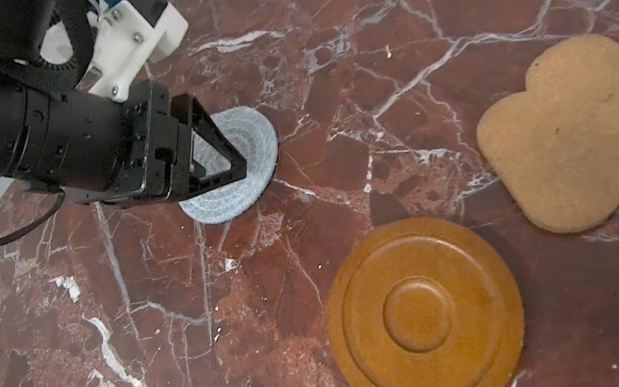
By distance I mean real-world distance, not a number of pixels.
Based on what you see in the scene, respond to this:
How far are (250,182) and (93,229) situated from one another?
7.54 inches

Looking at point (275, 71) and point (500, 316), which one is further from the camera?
point (275, 71)

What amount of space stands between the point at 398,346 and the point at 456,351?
3.2cm

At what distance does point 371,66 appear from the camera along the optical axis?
0.347 m

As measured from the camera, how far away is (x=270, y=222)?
0.327m

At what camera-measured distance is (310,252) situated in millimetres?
302

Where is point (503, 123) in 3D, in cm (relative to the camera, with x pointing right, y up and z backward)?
(12.1, 4.1, -27.5)

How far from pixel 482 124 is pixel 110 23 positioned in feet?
0.826

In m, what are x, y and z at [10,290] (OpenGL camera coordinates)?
(-0.326, -0.098, -0.437)

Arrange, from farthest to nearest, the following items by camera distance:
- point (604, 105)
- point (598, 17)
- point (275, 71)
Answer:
point (275, 71), point (598, 17), point (604, 105)

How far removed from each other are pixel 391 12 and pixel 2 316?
1.566ft

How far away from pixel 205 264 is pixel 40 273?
217 millimetres

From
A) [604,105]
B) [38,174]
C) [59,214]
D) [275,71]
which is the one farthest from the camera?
[59,214]

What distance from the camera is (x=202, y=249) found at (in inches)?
13.63

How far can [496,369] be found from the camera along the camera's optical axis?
21.9cm

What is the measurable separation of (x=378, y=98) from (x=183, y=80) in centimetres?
22.8

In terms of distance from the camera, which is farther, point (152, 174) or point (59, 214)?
point (59, 214)

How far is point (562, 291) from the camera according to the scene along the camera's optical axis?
231mm

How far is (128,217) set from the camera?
401 mm

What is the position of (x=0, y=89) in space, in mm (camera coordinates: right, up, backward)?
(-154, 48, -202)

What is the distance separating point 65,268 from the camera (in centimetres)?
41.3

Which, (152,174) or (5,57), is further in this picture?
(152,174)

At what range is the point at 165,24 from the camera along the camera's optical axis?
29.1cm
